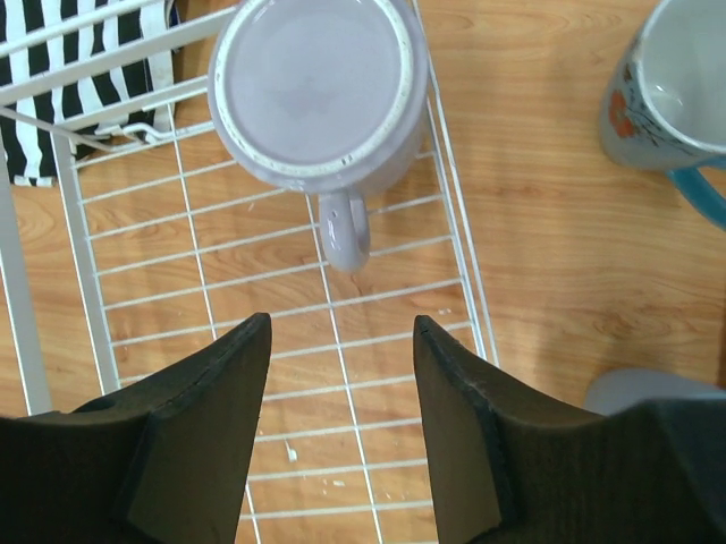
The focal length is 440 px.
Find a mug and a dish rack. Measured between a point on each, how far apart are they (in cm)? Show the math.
Mug: at (319, 82), depth ≈ 19.2 cm
Dish rack: at (172, 271), depth ≈ 35.4 cm
Difference across the image ≈ 15.7 cm
Depth difference = 35.4 − 19.2 = 16.2 cm
Distance = √(difference across the image² + depth difference²) = √(15.7² + 16.2²) = 22.6 cm
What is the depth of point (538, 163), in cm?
29.8
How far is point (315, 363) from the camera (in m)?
0.33
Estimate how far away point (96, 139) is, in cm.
34.8
